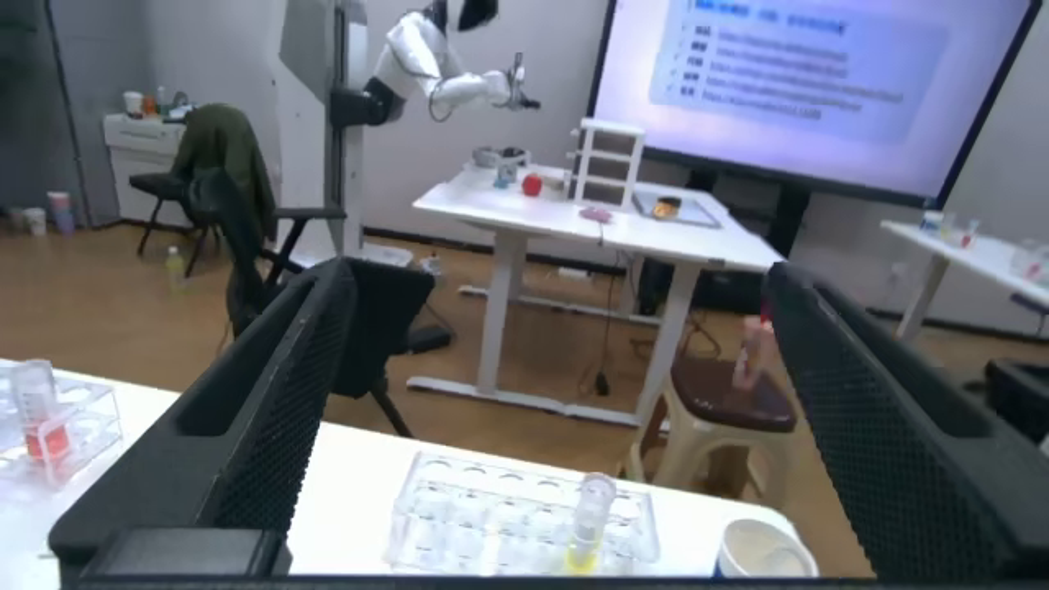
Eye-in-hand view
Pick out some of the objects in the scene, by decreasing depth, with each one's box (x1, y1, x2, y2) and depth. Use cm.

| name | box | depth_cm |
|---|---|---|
| white drawer cabinet | [103, 115, 192, 228] | 291.5 |
| white paper cup | [123, 92, 144, 116] | 291.1 |
| white paper cup | [23, 208, 48, 236] | 276.9 |
| dark green jacket | [172, 103, 277, 241] | 265.6 |
| large display screen | [592, 0, 1039, 206] | 255.5 |
| black office chair | [129, 174, 220, 279] | 254.2 |
| white shelf rack | [567, 118, 646, 208] | 188.5 |
| pink bottle | [733, 308, 777, 390] | 131.0 |
| brown and beige stool | [623, 357, 797, 506] | 128.0 |
| black office chair | [190, 169, 434, 438] | 120.3 |
| white paper cup | [715, 520, 820, 579] | 45.6 |
| clear tube with yellow liquid | [565, 474, 616, 575] | 44.8 |

